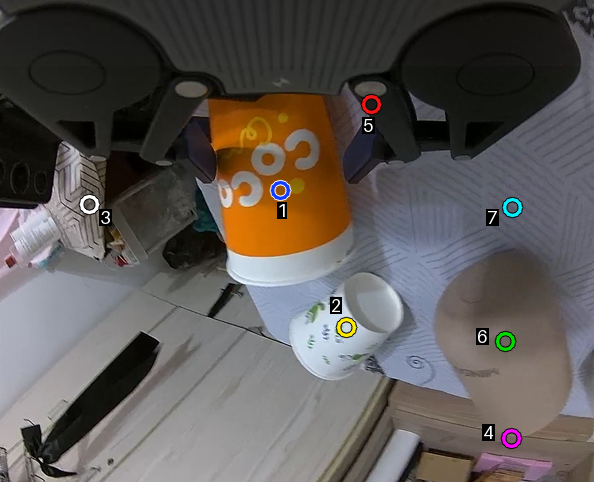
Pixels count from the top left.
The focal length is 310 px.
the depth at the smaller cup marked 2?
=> 0.204 meters
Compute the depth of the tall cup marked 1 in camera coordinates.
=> 0.144 meters
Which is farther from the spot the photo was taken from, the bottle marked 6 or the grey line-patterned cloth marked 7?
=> the grey line-patterned cloth
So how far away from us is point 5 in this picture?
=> 0.068 meters
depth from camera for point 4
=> 0.356 meters
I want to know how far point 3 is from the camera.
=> 0.504 meters
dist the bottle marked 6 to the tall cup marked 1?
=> 0.130 meters
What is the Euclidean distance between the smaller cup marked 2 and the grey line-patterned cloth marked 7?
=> 0.134 meters
